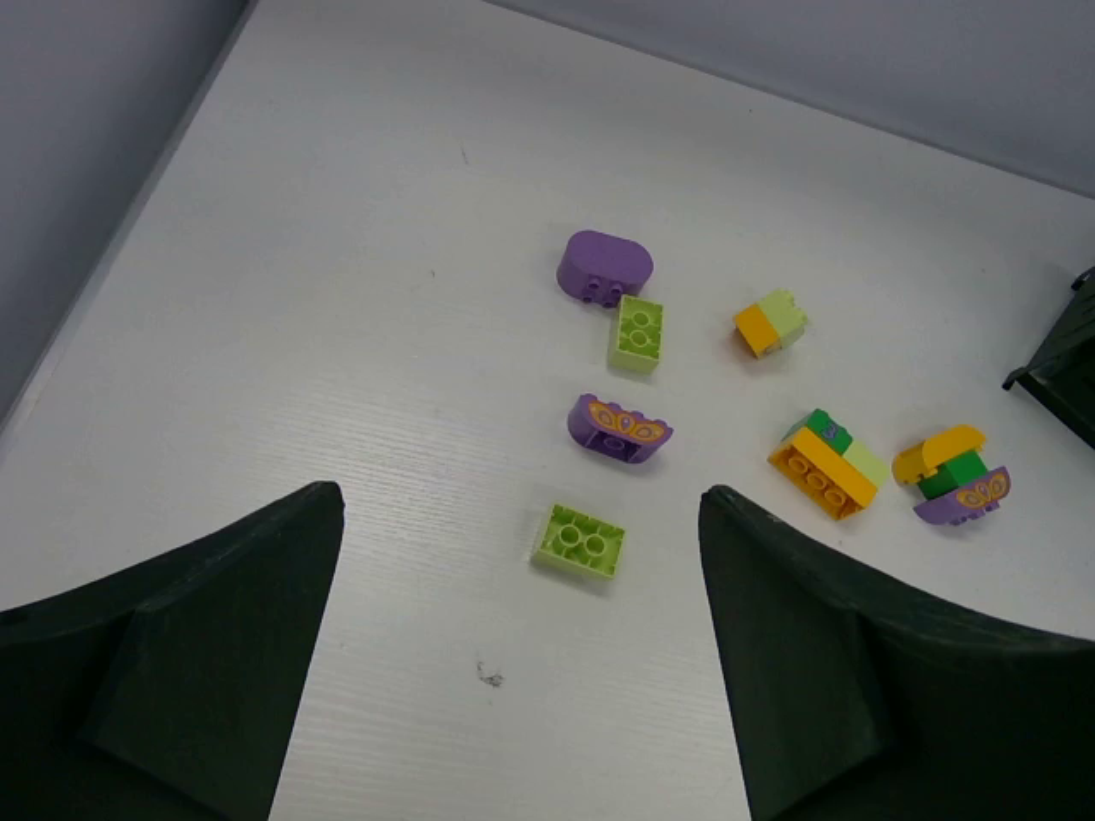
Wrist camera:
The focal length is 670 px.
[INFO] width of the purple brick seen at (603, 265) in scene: 2.3 in
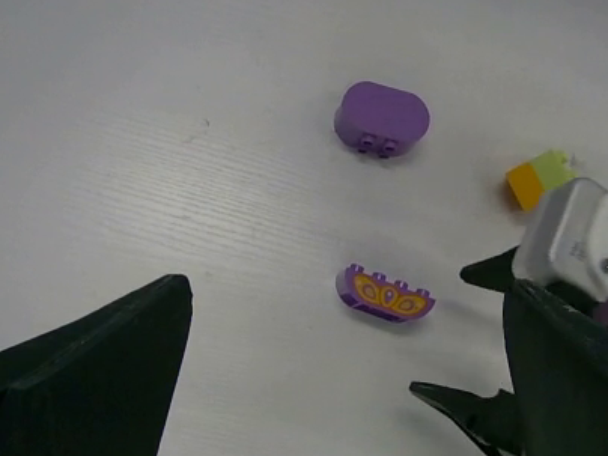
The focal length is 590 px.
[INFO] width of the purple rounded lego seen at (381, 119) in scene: 2.5 in
